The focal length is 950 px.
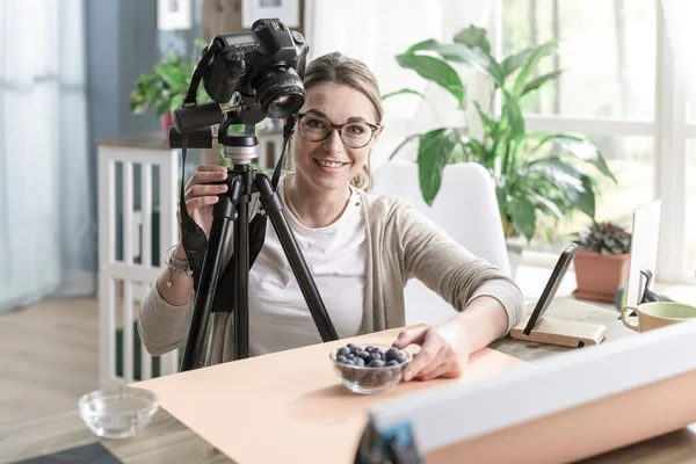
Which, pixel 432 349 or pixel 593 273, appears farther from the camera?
pixel 593 273

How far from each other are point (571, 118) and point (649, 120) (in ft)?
0.97

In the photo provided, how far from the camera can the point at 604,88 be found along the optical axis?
12.0ft

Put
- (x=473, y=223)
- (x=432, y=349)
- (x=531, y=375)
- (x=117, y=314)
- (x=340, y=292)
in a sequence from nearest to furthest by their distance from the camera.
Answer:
(x=531, y=375) < (x=432, y=349) < (x=340, y=292) < (x=473, y=223) < (x=117, y=314)

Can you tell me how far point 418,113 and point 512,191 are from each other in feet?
2.06

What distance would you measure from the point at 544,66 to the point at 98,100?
7.84 ft

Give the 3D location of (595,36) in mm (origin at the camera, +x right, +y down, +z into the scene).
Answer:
(950, -750, 3641)

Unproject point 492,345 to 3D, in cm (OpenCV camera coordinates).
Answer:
(25, 20, 164)

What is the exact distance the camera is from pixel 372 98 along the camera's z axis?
191 cm

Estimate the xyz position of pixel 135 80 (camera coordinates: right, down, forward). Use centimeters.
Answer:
(-111, -79, 496)

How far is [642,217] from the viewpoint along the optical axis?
1.67m

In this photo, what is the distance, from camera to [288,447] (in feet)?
3.72

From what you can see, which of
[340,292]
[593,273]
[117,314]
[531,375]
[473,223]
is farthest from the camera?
[117,314]

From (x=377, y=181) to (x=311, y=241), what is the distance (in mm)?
595

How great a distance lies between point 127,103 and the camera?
4.96m

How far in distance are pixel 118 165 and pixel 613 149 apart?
2.56m

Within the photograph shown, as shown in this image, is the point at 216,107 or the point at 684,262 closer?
the point at 216,107

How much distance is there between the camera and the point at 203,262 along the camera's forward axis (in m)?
1.63

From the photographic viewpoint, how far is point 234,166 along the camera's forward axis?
1.62 m

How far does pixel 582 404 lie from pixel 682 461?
0.35m

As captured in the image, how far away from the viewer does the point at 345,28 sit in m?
3.91

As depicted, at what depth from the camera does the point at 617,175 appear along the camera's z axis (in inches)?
144
